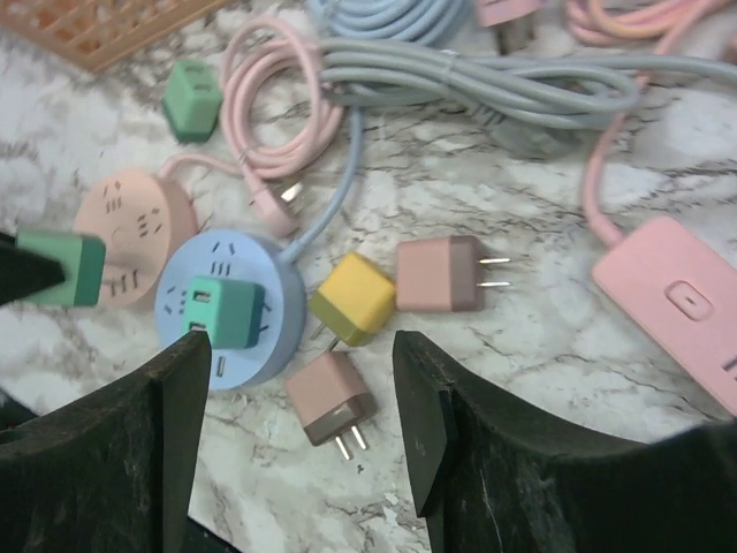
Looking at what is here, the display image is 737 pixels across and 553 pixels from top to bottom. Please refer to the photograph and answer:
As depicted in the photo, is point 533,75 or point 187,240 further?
point 187,240

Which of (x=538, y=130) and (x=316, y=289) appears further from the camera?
(x=316, y=289)

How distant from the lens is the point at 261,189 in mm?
317

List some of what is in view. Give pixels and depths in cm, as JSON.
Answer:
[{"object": "long pink power strip", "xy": [711, 312], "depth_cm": 22.8}, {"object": "green plug", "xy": [86, 272], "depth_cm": 27.5}, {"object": "blue strip", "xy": [285, 311], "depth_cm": 30.5}, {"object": "pink-brown plug", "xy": [332, 398], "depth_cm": 29.1}]

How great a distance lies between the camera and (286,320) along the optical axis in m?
0.307

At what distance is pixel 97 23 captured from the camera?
380 mm

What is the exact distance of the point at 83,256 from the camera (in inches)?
10.66

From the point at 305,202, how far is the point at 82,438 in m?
0.280

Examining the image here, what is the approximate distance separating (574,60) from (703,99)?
0.066 m

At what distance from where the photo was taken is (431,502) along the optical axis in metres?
0.104

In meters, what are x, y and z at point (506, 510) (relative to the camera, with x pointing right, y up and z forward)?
(0.017, -0.030, 0.065)

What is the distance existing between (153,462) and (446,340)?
0.728 feet

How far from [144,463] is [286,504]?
264 mm

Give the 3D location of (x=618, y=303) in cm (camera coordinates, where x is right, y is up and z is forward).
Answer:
(11.6, -1.3, 24.3)

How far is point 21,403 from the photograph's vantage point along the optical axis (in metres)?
0.435

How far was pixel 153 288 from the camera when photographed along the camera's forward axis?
351 mm

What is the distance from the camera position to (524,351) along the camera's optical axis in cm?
28.1

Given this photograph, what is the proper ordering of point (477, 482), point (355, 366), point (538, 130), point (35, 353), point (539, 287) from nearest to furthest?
1. point (477, 482)
2. point (538, 130)
3. point (539, 287)
4. point (355, 366)
5. point (35, 353)
